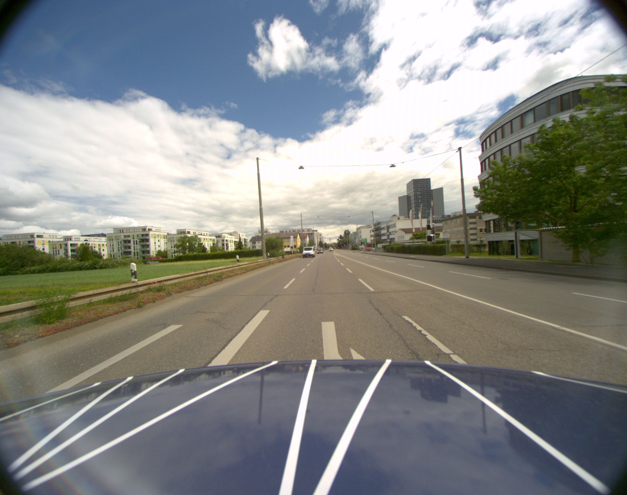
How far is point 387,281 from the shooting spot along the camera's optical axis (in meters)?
10.3

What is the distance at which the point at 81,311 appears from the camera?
200 inches

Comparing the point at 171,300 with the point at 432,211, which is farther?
the point at 432,211

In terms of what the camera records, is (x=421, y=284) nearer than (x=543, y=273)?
Yes

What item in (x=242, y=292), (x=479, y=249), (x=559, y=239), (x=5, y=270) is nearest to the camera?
(x=242, y=292)

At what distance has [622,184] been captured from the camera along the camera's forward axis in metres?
10.0

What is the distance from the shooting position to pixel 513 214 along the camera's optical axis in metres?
15.8

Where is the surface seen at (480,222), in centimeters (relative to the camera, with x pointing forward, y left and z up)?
(5278, -3983, 664)

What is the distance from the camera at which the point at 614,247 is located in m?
11.1

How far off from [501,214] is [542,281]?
27.9 feet

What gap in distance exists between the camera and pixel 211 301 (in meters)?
7.35

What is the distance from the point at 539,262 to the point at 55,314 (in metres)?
22.7

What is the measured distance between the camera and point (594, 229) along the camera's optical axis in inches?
542

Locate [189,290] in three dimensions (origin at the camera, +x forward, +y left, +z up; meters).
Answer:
(8.13, 4.64, -1.51)

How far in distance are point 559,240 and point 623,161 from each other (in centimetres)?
676

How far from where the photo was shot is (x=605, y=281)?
8232 mm

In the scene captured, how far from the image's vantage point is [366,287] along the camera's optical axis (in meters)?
9.13

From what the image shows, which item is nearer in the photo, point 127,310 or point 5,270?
point 127,310

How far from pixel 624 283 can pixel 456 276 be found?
16.8 ft

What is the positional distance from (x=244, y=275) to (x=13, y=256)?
108 meters

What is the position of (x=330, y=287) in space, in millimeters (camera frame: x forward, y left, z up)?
(9153, -648, -1581)

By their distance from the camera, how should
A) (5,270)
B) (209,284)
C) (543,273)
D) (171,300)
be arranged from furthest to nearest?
(5,270)
(543,273)
(209,284)
(171,300)

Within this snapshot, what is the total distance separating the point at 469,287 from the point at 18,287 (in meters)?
43.7
